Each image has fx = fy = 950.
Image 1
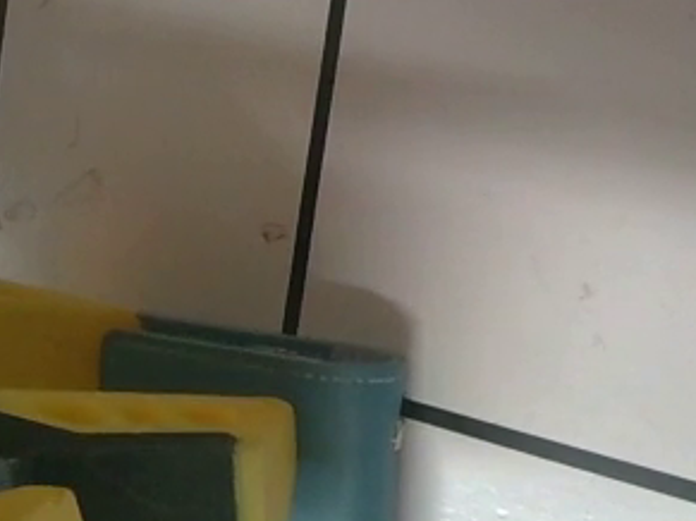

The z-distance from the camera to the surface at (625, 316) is 17.7cm.
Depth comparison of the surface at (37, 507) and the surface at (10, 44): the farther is the surface at (10, 44).
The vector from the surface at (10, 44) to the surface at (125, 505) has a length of 15.6cm.
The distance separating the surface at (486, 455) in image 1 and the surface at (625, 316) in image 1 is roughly 4.1cm.
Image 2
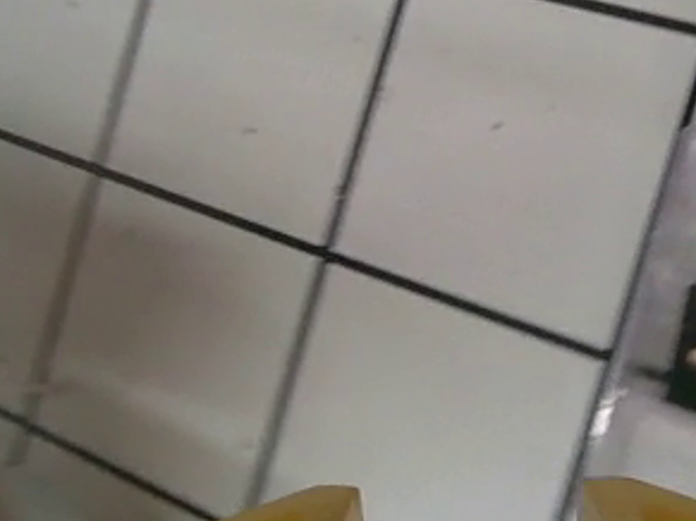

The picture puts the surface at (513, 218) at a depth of 28.9cm.
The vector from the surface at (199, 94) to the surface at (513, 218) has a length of 12.4cm.
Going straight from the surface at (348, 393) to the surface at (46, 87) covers 16.8cm.
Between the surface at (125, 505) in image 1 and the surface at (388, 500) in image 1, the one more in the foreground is the surface at (125, 505) in image 1.
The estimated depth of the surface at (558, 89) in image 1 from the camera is 18.0cm.
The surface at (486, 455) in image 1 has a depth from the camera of 19.3cm.
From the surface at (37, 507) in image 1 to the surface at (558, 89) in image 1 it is 12.6cm.
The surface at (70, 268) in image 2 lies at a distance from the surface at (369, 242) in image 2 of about 12.3cm.
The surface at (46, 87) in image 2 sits 37.0cm from the camera.
